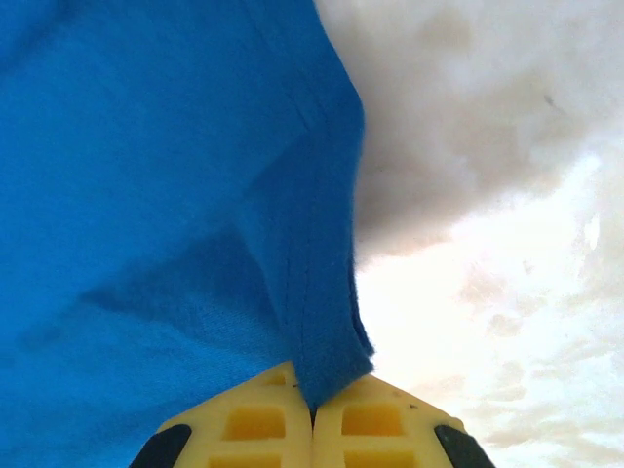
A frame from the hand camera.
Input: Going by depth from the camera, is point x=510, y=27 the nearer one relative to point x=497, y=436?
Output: yes
